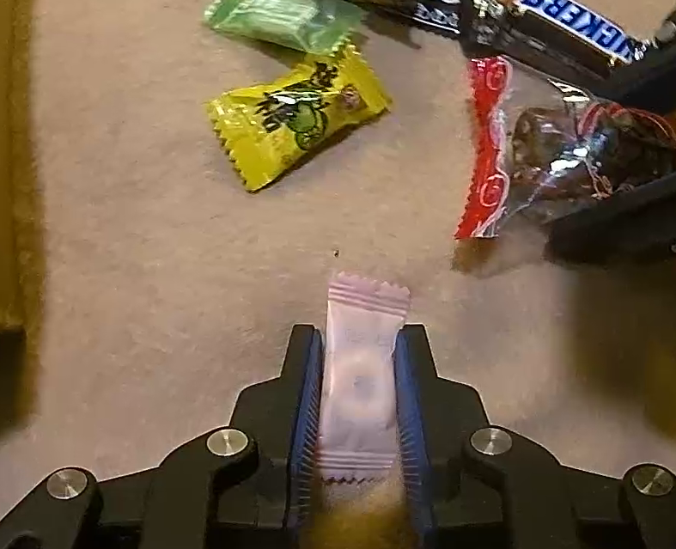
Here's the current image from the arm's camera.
measured depth of the yellow candy near <296, 120> (centimetres) = 12.9
Euclidean distance the pink wrapped candy near <361, 374> to the tan table near <163, 219> (centimetres) = 6.0
depth of the green candy near <279, 21> (centimetres) = 13.3
est. distance the green candy near <279, 21> to the yellow candy near <296, 120> (centimetres) = 3.1
distance the point at <472, 176> to the point at <143, 152> (centimetres) = 8.5
the point at <372, 154> distance from viewpoint (centimetres) = 13.4
farther object (the point at <441, 112> | the pink wrapped candy near <361, 374>) = point at <441, 112>
